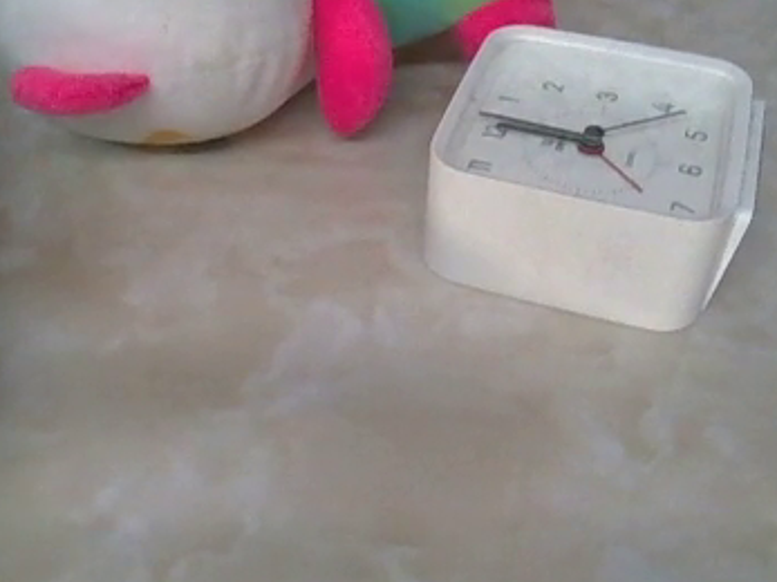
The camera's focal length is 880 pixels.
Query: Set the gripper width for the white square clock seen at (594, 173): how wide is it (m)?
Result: 0.087 m
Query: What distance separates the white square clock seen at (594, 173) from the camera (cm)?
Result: 25.2 cm
